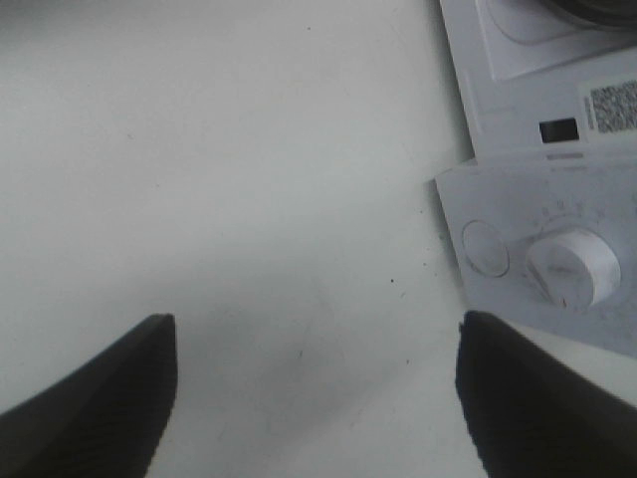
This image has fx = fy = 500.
In this image, the depth of the dial at (572, 269) is roughly 22 cm.
As the crow flies, point (273, 167) to point (389, 299) is 11 cm.
The nearer to the camera, of point (192, 327) and point (355, 425), is point (192, 327).
From the camera's viewpoint, the farther of point (597, 107) and point (389, 299) is point (389, 299).
The dial at (572, 269) and point (192, 327) are 19 cm apart.
The distance from the camera to point (273, 167) is 28 cm.
The camera's distance to point (218, 249) comes out to 27 cm.
